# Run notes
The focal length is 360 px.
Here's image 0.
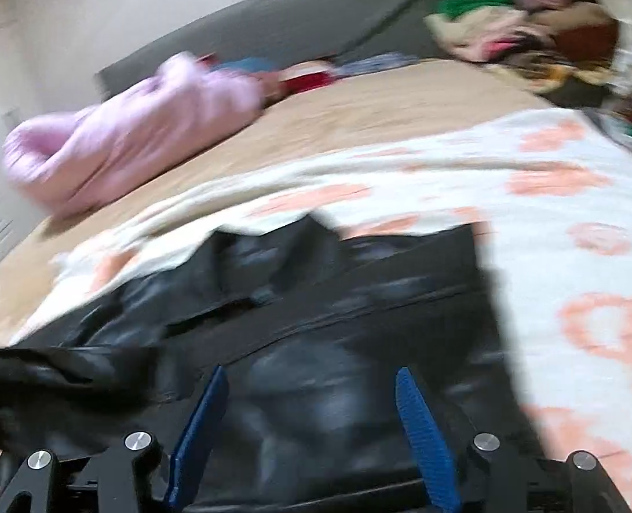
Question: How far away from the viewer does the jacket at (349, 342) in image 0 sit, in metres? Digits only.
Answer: 0.239

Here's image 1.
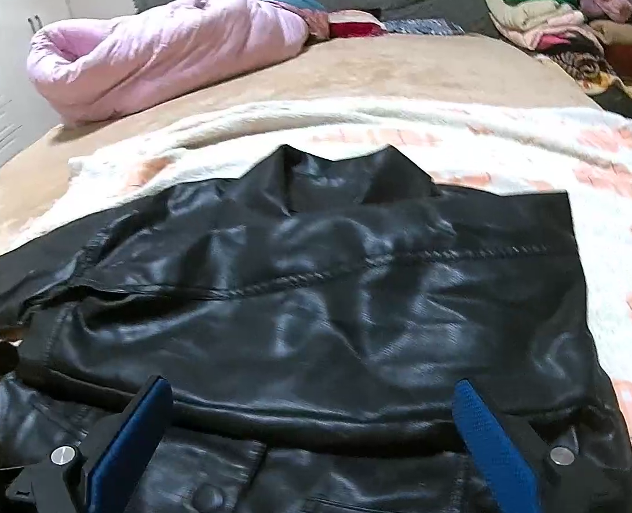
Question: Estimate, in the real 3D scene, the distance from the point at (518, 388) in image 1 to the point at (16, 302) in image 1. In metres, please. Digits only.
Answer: 0.406

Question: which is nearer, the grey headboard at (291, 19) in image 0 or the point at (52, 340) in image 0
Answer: point at (52, 340) in image 0

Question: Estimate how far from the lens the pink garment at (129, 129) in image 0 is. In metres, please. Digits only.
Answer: 0.903

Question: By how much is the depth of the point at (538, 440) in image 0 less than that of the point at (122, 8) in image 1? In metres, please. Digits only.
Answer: 1.550

